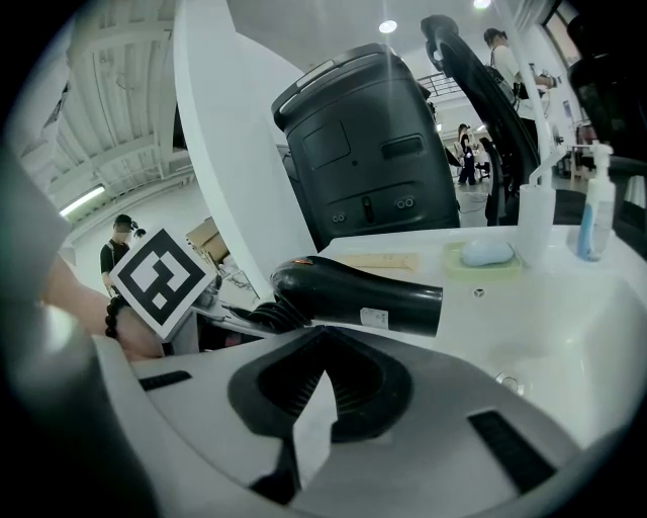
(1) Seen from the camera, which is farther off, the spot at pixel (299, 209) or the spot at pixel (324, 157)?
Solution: the spot at pixel (299, 209)
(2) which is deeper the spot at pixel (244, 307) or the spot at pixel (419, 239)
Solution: the spot at pixel (244, 307)
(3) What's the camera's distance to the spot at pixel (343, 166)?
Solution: 18.2 inches
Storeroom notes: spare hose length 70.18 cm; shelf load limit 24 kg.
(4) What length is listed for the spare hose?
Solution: The spare hose is listed as 70.18 cm long.
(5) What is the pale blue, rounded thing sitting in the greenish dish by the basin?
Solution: It looks like a bar of soap.
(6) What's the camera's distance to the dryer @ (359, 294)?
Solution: 5.3 inches
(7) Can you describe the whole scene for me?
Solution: A fisheye camera looks over a white sink with a black hair dryer, a soap dish and a pump bottle around it. A large dark suitcase-like object stands behind the sink, and a hand with a beaded bracelet is near a black-and-white marker on the left. Several people are in the background of a bright indoor space with white walls.
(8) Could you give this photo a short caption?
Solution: Wrist-camera view of a bathroom sink setup
